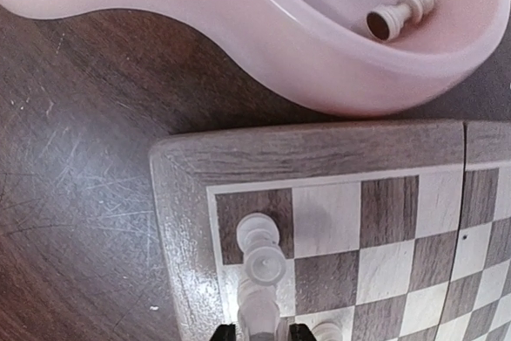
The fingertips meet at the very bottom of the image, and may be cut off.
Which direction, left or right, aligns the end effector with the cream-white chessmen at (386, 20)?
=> right
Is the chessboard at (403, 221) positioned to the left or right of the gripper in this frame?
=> right
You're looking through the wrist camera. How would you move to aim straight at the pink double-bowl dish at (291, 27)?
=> right: 0.9 centimeters, then up: 9.7 centimeters
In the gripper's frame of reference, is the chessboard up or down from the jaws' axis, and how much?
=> up: 2.0 centimeters
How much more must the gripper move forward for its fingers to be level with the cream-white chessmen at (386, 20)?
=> 6.2 centimeters
